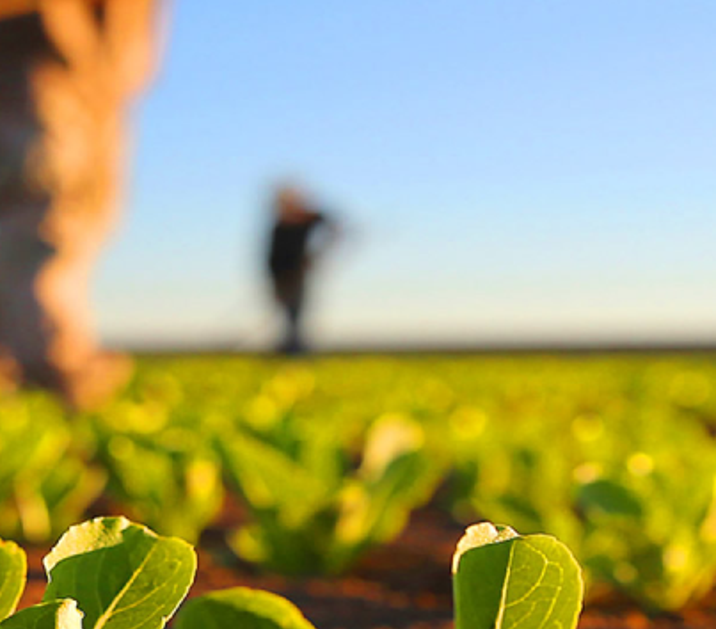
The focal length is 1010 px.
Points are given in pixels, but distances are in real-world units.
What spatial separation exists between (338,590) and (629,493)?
2.36 ft

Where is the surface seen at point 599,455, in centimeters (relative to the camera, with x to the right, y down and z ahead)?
(68, 40, 277)

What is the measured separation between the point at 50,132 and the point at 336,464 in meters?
8.05

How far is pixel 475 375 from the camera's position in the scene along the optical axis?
9.38 metres

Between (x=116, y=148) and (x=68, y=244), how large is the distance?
1287mm

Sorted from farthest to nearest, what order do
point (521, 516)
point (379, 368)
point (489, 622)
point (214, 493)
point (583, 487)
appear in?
point (379, 368)
point (214, 493)
point (521, 516)
point (583, 487)
point (489, 622)

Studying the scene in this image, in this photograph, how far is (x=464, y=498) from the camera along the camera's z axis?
3296 millimetres

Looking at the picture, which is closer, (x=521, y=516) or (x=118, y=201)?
(x=521, y=516)

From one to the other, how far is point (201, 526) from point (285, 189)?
650 inches

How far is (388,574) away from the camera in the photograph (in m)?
2.62

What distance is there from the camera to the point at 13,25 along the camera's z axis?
9.97m

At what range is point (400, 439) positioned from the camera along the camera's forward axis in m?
2.51

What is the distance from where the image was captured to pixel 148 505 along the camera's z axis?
2665 millimetres

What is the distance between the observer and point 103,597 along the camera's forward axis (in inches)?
39.3

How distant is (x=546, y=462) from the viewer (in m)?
2.79

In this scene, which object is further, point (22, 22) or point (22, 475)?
point (22, 22)

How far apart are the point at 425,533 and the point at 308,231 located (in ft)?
50.8

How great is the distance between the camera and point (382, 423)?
2733mm

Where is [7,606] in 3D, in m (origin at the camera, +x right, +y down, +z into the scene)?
(-0.39, 0.33, 1.15)

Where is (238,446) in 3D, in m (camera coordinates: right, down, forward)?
(-0.27, 0.30, 2.29)

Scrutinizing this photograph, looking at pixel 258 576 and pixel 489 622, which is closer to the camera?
pixel 489 622

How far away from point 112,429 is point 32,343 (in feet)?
21.3

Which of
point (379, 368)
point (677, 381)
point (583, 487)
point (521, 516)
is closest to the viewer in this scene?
point (583, 487)
